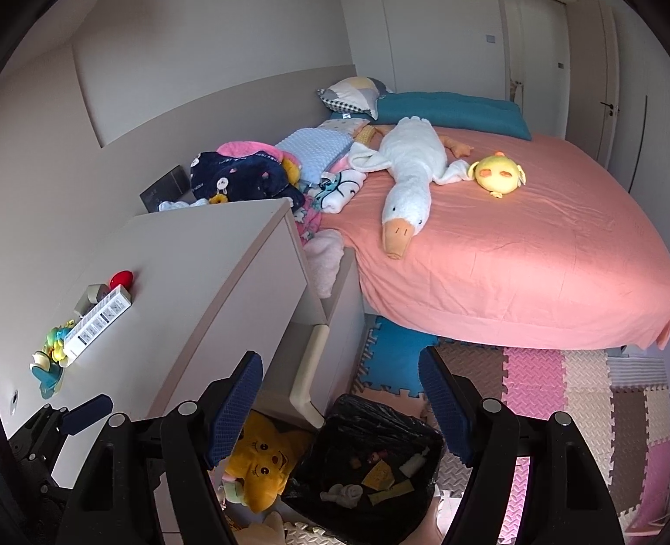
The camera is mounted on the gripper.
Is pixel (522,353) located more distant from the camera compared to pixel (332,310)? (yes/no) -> yes
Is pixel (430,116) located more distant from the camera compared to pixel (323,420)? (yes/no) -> yes
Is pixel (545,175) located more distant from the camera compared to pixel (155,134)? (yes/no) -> yes
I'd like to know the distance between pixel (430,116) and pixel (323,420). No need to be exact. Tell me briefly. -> About 1769 mm.
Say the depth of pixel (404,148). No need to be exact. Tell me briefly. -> 889 mm.
